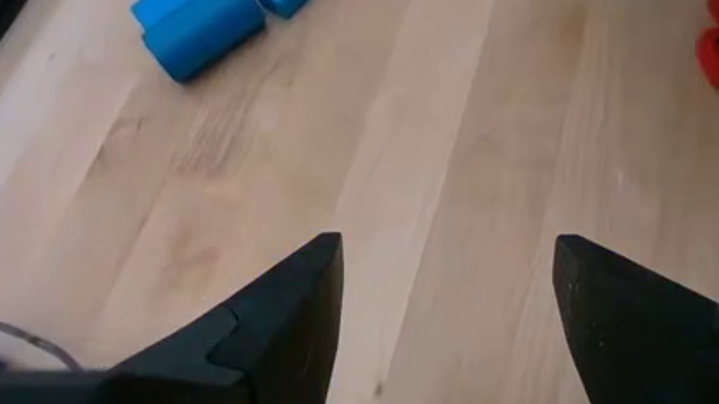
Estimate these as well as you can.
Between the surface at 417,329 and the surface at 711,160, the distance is 15 cm.
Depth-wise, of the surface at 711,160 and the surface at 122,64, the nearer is the surface at 711,160.
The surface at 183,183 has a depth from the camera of 29 cm.
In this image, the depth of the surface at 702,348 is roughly 6 cm.
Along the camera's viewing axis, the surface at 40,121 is 33 cm out.
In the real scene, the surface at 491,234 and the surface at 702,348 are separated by 18 cm, point to point.
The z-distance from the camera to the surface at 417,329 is 24 cm.
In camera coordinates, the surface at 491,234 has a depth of 24 cm.
